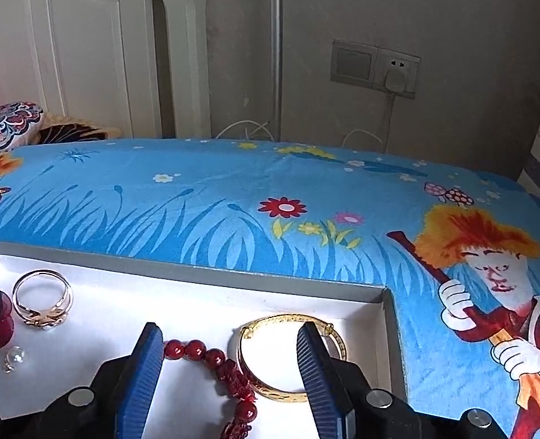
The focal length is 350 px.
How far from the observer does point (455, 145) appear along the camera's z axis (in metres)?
0.660

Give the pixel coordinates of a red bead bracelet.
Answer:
[221,416]

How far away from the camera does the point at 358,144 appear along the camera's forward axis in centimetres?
72.8

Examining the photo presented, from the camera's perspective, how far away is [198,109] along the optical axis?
0.723 metres

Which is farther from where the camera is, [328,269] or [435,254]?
[435,254]

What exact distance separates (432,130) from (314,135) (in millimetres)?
258

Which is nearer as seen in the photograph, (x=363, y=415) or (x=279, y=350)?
(x=363, y=415)

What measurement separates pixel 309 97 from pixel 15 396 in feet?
2.313

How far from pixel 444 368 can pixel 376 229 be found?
140 mm

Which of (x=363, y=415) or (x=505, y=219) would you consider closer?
(x=363, y=415)

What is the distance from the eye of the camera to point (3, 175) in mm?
339

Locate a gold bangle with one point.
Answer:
(278, 360)

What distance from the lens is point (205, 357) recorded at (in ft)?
0.570

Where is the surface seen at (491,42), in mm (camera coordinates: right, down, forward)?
(445, -354, 517)

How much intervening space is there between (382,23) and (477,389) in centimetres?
63.6

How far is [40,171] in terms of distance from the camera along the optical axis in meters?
0.346

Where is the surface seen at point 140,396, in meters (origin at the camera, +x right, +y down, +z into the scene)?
(-0.035, 0.048, 0.081)

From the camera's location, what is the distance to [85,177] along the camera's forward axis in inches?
13.44

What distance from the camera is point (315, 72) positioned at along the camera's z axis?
2.193 feet
